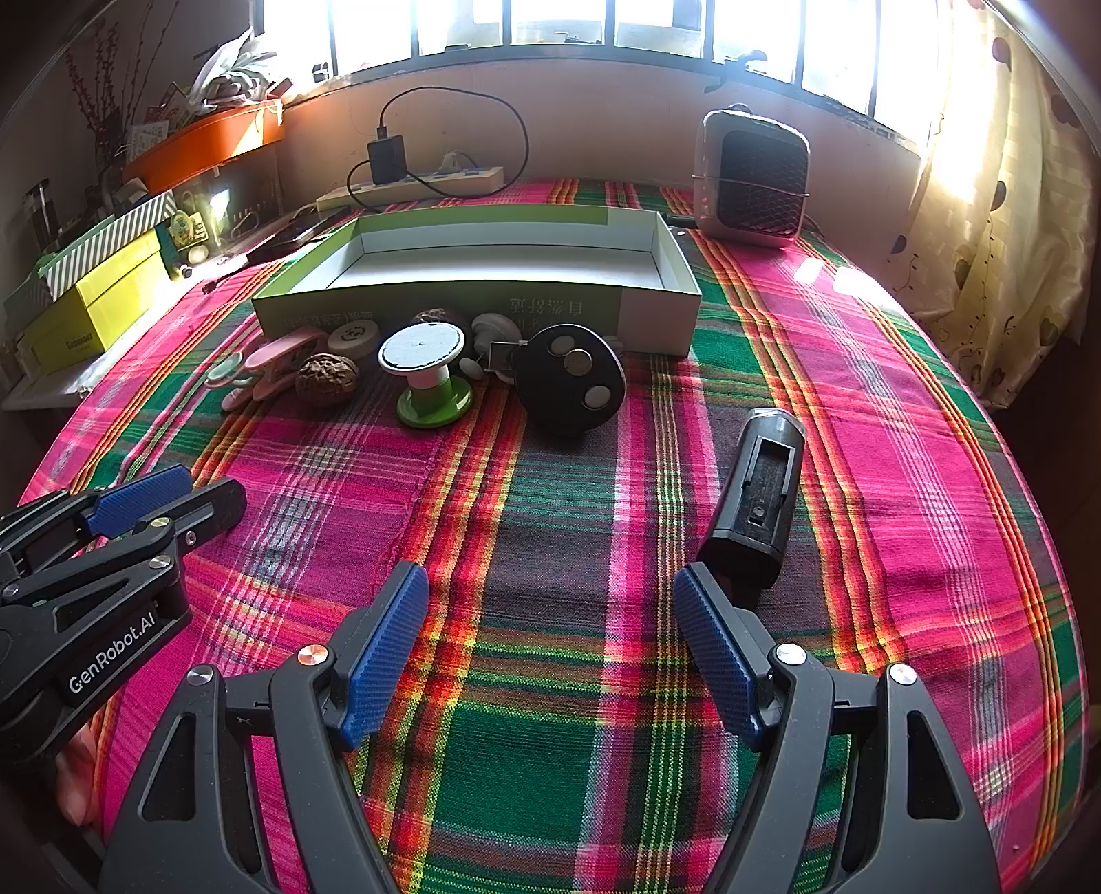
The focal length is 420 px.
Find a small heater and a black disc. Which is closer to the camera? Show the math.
Small heater: pixel (751, 159), depth ≈ 26.8 cm
Black disc: pixel (571, 383), depth ≈ 15.9 cm
Comparison: 15.9 < 26.8
Closer to the camera: black disc
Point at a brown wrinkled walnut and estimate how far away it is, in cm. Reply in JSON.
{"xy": [327, 379], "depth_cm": 15.8}
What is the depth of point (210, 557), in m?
0.12
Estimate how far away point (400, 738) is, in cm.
8.9
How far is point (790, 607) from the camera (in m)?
0.11
